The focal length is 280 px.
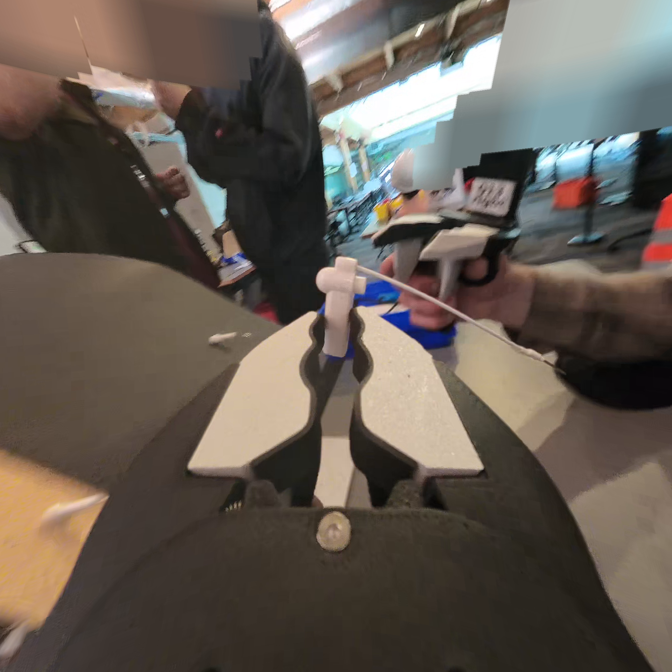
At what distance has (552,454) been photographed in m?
0.33

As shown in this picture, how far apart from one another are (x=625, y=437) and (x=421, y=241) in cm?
33.0

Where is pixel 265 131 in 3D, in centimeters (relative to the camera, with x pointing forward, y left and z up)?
(82.6, 20.7, 59.8)

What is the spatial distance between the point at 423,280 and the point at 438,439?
23.1cm

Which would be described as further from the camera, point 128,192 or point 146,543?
point 128,192

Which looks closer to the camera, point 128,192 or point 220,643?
point 220,643

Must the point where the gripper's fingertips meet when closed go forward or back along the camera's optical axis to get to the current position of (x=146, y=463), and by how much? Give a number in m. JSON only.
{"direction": "back", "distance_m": 0.079}

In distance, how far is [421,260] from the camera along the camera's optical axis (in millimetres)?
284

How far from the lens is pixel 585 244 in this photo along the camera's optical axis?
2612 mm

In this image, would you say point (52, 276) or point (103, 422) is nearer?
point (103, 422)

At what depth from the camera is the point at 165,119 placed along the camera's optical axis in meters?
4.95

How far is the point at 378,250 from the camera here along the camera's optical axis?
4.70 metres

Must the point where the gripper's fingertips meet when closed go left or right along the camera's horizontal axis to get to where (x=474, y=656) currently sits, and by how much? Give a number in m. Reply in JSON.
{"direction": "right", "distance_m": 0.018}

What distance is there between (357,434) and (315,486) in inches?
13.71

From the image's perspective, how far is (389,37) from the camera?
3.27 m

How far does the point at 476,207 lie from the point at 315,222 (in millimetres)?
878

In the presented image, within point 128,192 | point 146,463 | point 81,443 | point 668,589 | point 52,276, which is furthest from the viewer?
point 128,192

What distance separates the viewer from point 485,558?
0.05 metres

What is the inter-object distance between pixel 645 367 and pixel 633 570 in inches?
10.36

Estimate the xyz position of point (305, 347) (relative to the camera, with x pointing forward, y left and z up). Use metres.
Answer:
(0.101, 0.011, -0.004)

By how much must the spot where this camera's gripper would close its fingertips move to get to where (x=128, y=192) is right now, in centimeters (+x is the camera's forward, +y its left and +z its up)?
(63.2, 57.0, 38.3)

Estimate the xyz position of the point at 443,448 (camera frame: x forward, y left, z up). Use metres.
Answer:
(0.067, -0.025, -0.027)

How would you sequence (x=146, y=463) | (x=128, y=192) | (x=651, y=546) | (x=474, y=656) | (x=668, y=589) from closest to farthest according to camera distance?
(x=474, y=656) → (x=146, y=463) → (x=668, y=589) → (x=651, y=546) → (x=128, y=192)

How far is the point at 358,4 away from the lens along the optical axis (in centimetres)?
313.7

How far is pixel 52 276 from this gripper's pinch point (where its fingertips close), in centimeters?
39.0

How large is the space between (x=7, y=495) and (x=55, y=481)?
0.02 metres

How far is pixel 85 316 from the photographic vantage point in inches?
11.32
